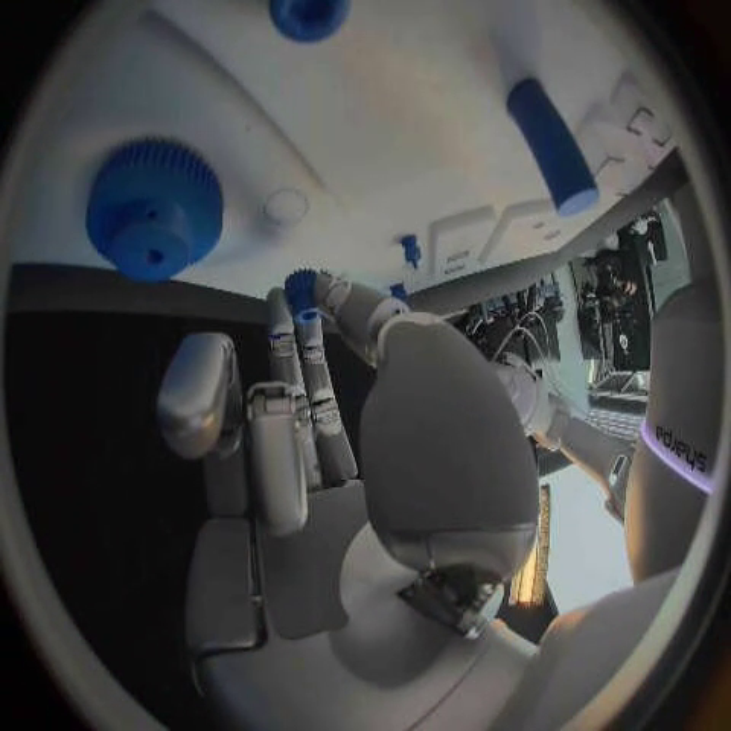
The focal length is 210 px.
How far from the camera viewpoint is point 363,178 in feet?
0.286

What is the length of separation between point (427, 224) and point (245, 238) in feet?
0.419

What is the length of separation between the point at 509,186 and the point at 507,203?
2.3cm

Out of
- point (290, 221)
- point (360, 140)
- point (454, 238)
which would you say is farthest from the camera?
point (454, 238)

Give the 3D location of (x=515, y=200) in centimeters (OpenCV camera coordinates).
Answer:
(12.1, -10.3, 11.1)

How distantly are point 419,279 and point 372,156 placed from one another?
194mm

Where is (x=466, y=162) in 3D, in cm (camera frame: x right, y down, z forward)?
(5.8, -8.8, 8.1)

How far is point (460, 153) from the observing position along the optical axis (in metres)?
0.075

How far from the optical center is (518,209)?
12.0 cm

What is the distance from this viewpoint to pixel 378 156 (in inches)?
2.94

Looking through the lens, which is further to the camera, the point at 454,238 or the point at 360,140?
the point at 454,238

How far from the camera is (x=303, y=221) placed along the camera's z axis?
0.107 metres

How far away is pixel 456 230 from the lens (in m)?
0.139

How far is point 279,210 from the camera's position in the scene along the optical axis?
0.302 feet

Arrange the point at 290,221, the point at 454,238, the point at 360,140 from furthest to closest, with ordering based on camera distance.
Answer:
the point at 454,238
the point at 290,221
the point at 360,140

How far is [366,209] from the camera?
111mm

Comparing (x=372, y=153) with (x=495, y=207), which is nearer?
(x=372, y=153)

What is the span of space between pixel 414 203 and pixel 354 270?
8.8 cm

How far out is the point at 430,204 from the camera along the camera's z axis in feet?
0.380

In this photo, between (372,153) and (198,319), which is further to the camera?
(198,319)

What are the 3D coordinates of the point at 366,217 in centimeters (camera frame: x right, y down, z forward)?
(0.4, -7.6, 11.8)

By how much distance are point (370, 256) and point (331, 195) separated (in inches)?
3.24

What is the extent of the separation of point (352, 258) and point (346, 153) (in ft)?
0.317
